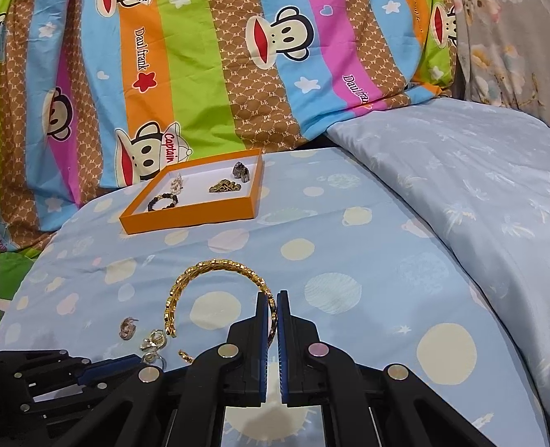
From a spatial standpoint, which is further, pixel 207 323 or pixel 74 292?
pixel 74 292

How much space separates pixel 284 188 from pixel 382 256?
19.6cm

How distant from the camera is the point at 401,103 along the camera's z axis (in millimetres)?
602

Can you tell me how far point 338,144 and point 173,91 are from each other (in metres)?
0.444

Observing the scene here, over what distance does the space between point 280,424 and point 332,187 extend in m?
0.311

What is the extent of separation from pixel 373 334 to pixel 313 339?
4.33 inches

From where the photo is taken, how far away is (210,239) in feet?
0.992

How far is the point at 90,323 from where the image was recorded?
0.694 ft

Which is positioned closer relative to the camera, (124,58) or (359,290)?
(359,290)

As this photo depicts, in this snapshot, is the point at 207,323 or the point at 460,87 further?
the point at 460,87

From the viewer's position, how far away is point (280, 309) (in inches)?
4.20

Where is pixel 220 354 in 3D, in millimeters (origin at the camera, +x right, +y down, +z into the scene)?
(-18, 42, 73)

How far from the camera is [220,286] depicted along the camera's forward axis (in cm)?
23.7

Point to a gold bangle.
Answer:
(205, 278)

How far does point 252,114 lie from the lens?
0.584 m

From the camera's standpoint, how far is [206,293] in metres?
0.230

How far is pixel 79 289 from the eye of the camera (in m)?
0.261

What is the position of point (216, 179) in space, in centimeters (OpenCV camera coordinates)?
(-10.8, -8.2, 45.8)
